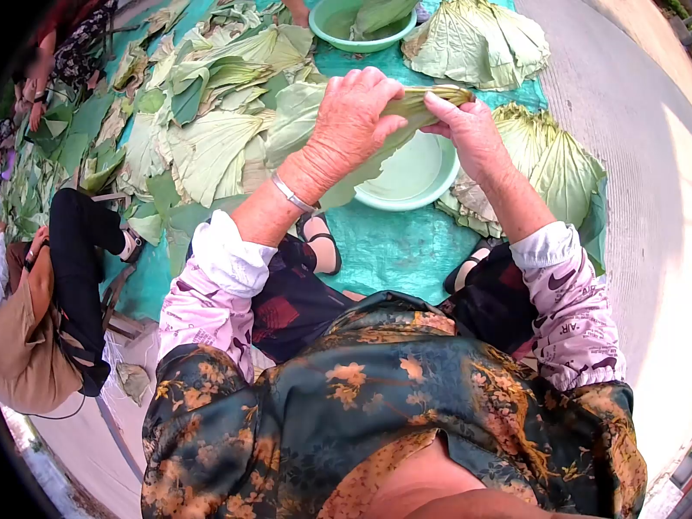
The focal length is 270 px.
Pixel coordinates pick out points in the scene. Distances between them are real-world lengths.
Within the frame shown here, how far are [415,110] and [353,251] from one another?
1.644 ft

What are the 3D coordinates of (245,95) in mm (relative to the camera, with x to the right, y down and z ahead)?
(-312, -483, 638)

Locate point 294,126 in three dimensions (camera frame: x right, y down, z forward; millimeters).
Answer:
(-76, -185, 332)

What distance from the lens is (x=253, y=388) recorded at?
0.656ft

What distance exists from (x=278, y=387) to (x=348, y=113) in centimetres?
26.5

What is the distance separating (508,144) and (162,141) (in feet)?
3.297

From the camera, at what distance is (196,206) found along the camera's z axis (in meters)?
0.685

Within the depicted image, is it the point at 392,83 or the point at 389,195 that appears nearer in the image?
the point at 392,83

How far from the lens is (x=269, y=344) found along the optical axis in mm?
383

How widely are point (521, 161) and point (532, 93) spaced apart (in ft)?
1.360

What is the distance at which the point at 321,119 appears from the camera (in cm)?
24.2

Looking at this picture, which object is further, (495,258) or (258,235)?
(495,258)

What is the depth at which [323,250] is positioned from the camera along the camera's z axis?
0.662 metres

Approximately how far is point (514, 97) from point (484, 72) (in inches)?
6.02

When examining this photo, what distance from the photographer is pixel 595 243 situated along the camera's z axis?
1.367 ft

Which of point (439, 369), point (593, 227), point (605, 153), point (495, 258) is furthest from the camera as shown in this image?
point (605, 153)

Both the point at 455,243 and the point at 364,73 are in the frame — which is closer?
the point at 364,73

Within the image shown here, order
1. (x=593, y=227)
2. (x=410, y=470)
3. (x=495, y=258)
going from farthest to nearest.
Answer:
(x=593, y=227), (x=495, y=258), (x=410, y=470)

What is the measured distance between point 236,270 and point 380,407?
0.189 meters

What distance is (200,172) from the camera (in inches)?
24.90

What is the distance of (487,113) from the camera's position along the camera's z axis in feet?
0.741

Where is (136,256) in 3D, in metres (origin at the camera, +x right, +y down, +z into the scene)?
(-0.792, -0.011, 0.762)

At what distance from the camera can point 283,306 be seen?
1.239ft
